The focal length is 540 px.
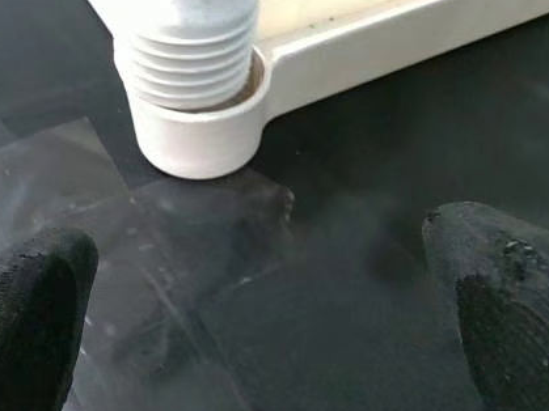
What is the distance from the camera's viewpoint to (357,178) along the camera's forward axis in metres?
0.205

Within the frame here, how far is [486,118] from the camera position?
0.765 feet

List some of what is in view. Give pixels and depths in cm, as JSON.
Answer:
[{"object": "corner socket", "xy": [198, 130], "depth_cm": 17.3}]

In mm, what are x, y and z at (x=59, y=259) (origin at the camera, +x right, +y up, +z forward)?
(-35, -9, 82)

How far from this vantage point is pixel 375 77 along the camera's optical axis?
0.230 meters

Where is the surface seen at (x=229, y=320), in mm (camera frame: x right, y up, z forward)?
(-14, -36, 166)

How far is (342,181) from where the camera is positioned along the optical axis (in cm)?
20.4

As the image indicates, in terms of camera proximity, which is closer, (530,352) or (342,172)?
(530,352)

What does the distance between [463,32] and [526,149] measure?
5.9 cm

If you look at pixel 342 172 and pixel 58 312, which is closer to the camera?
pixel 58 312

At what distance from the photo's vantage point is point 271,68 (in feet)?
0.617

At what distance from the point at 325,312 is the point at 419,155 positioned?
8.2 centimetres

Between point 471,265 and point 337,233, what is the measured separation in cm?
10.4

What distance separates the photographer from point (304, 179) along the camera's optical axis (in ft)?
0.661

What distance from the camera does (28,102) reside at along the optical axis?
0.686 feet

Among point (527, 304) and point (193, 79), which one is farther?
point (193, 79)

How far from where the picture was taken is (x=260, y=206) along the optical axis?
192 millimetres

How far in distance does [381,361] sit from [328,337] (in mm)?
17
